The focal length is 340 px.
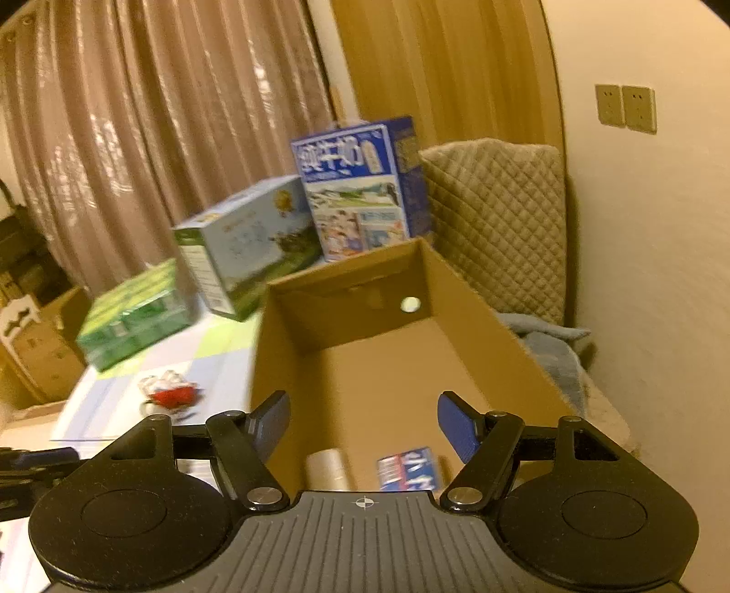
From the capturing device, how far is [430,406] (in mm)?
375

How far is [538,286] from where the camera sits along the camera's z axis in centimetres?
77.4

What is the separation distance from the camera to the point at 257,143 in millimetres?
1334

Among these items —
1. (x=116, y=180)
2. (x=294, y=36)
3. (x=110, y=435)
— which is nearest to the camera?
(x=110, y=435)

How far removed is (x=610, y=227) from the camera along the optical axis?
62.4cm

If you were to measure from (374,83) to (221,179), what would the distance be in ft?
3.635

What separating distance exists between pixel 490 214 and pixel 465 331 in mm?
440

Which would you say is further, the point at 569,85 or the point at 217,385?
the point at 569,85

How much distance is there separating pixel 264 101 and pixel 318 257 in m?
0.937

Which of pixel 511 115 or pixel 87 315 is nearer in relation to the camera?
pixel 511 115

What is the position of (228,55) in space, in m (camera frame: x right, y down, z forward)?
(-0.603, -1.146, 1.087)

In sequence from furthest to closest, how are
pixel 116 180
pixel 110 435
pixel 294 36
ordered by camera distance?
1. pixel 116 180
2. pixel 294 36
3. pixel 110 435

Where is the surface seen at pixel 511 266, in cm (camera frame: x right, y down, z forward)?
(34.7, -11.8, 75.4)

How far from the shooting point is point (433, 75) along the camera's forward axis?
22.73 inches

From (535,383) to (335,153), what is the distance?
515mm

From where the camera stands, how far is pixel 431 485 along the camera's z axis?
26.1 cm

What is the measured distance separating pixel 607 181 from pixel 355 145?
562 millimetres

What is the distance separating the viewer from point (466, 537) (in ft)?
0.151

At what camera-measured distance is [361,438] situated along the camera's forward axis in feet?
1.181

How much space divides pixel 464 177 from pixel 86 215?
6.042 feet

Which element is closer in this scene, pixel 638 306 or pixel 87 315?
pixel 638 306

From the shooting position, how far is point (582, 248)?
760 millimetres

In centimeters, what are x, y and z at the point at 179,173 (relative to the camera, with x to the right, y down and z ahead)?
(-85.5, -65.6, 131.0)
